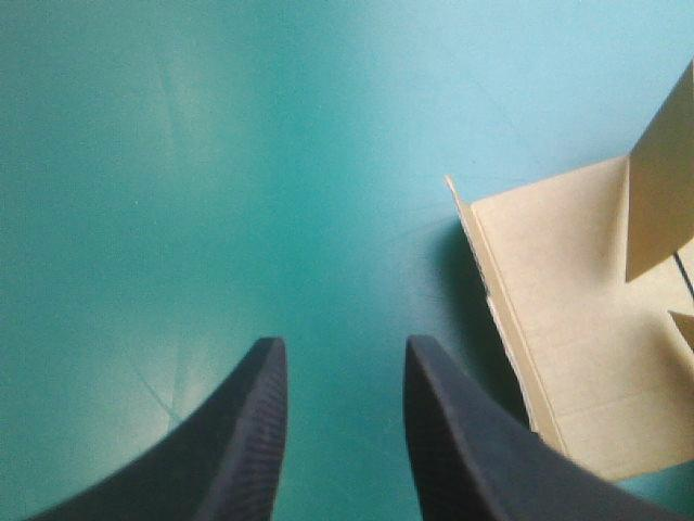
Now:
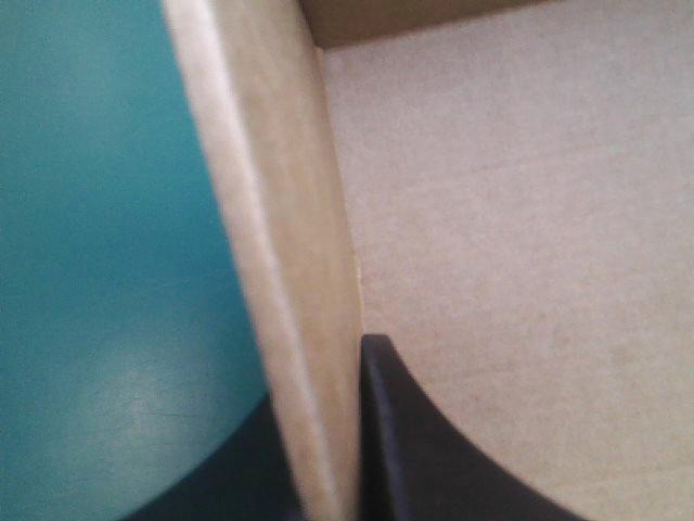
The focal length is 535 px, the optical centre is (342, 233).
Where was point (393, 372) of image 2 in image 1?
on the gripper
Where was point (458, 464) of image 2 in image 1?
on the gripper
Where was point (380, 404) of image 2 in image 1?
on the gripper
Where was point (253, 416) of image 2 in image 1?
on the gripper
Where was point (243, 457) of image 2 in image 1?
on the gripper
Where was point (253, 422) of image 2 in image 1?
on the gripper
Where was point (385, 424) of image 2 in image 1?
on the gripper
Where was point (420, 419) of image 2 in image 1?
on the gripper
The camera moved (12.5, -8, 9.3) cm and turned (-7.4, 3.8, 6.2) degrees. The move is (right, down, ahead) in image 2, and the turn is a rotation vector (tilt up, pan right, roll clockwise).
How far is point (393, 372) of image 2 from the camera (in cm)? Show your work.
In image 1: it moves with the camera, so can't triangulate
Estimated depth: about 9.7 cm
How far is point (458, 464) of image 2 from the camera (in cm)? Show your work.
In image 1: it moves with the camera, so can't triangulate
Estimated depth: about 7.0 cm
